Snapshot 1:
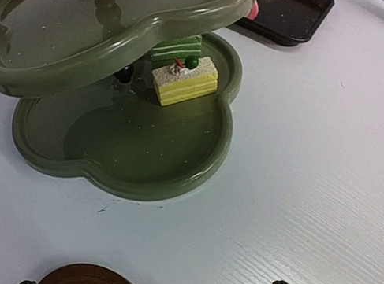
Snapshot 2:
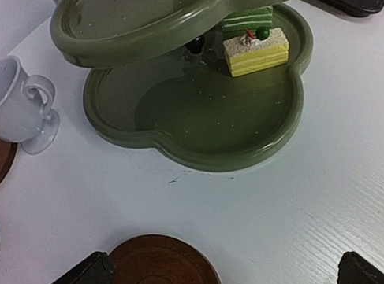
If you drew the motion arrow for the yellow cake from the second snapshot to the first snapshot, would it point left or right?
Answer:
Left
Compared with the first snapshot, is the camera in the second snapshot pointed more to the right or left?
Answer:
Left
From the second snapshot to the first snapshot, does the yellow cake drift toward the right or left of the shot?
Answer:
Left
